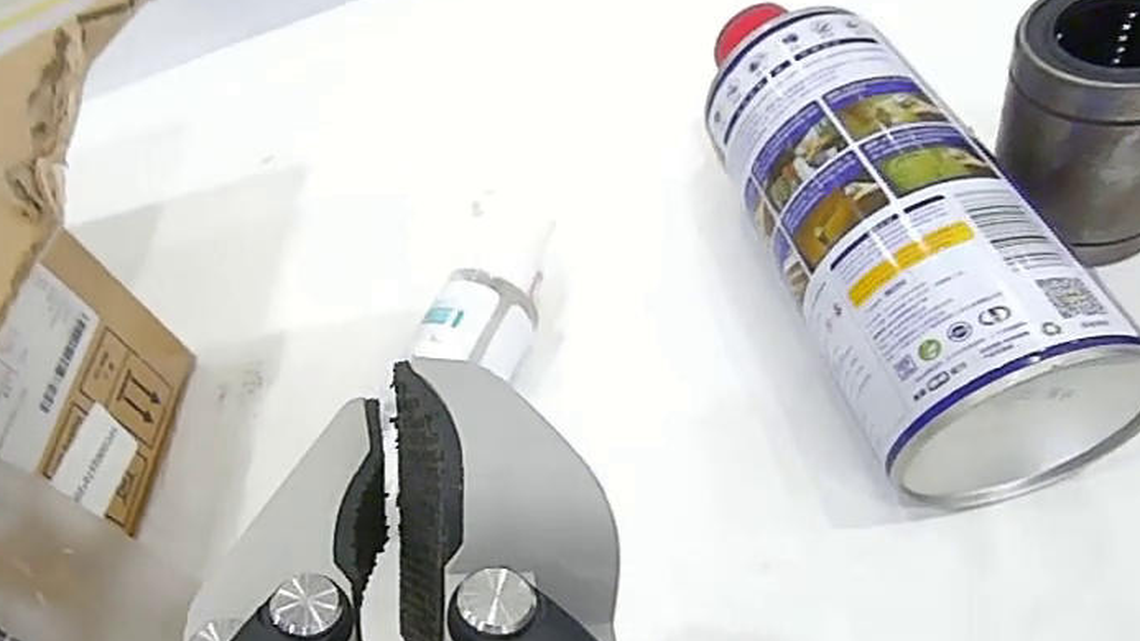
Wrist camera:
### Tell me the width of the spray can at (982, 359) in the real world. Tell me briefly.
Close to 0.064 m.

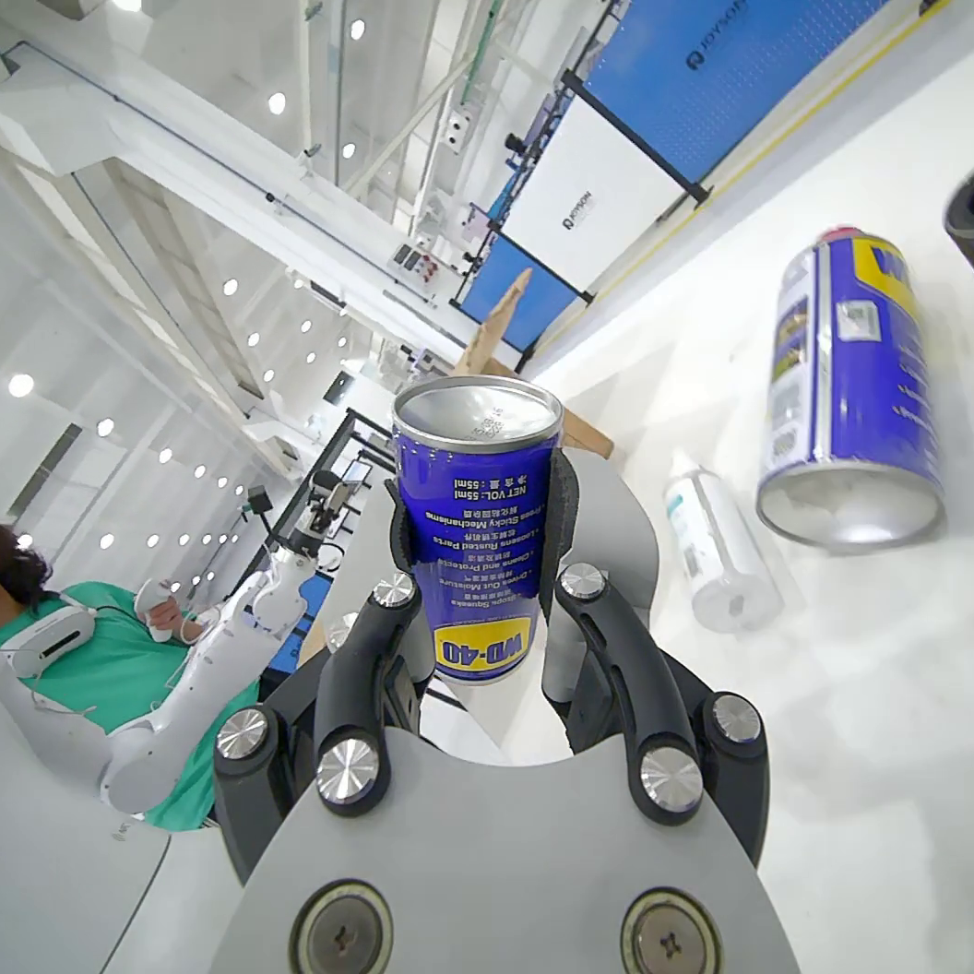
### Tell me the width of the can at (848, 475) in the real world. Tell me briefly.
Close to 0.061 m.

